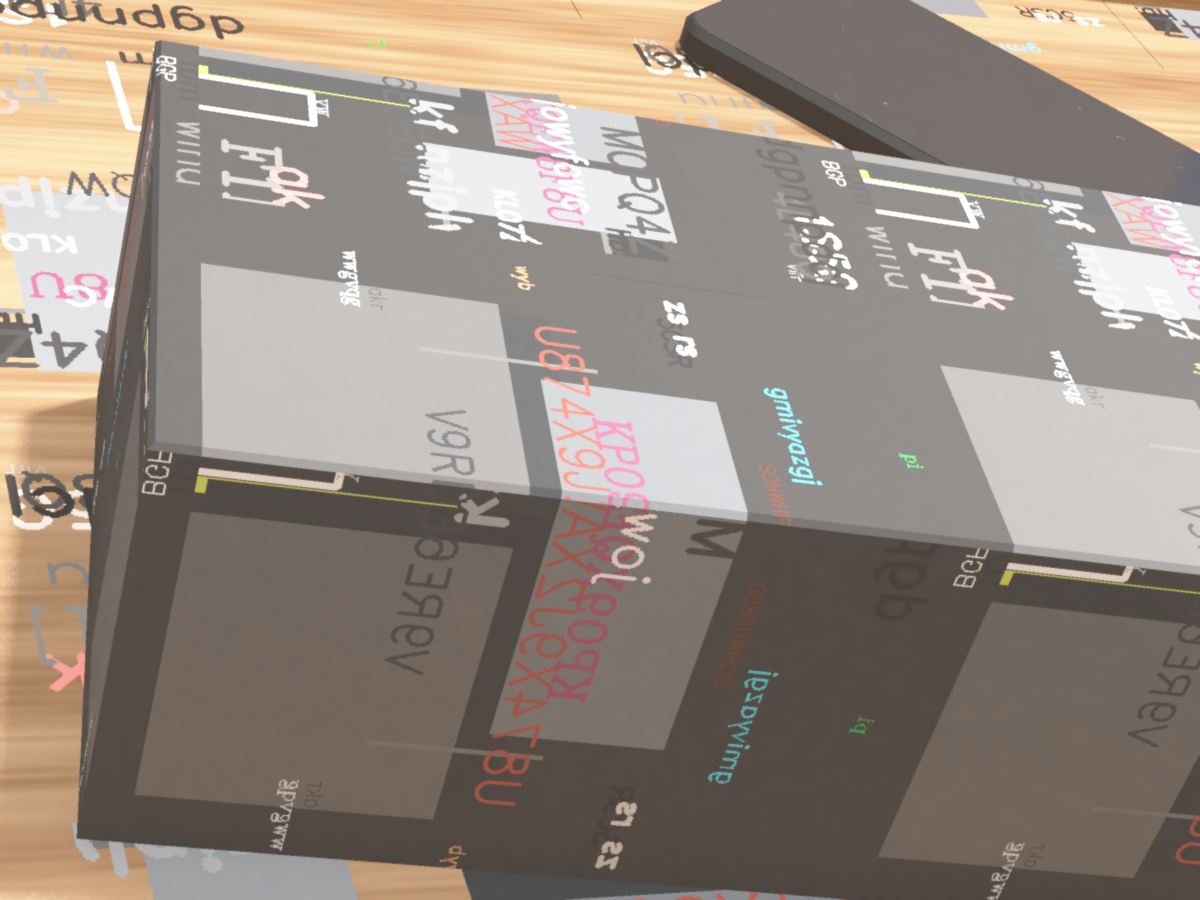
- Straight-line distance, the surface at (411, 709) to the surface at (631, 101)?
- 24.8cm
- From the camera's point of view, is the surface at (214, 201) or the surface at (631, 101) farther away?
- the surface at (631, 101)
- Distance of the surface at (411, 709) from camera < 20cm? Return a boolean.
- false
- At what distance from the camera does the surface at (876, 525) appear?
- 31.7cm
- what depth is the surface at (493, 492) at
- 30.4cm
